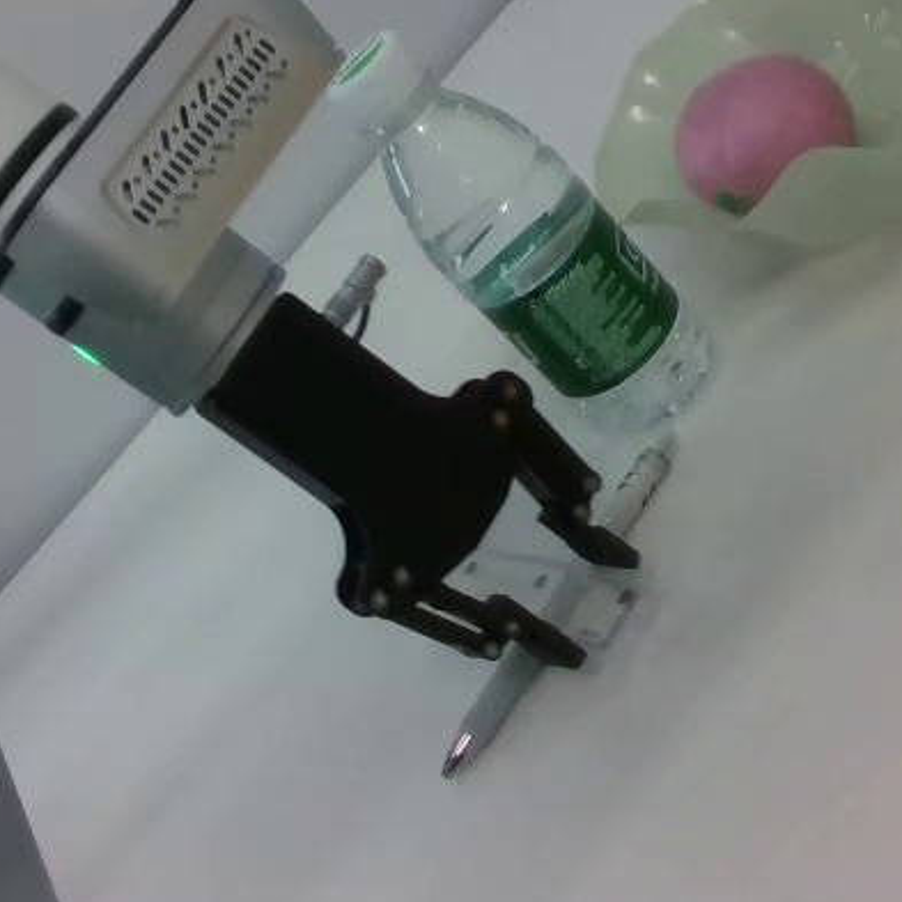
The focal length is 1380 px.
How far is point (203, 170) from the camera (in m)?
0.355
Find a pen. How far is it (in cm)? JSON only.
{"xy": [517, 669], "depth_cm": 48.6}
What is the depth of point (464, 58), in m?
0.984
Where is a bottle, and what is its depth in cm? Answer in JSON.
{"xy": [496, 210], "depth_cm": 48.9}
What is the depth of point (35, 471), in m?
0.932
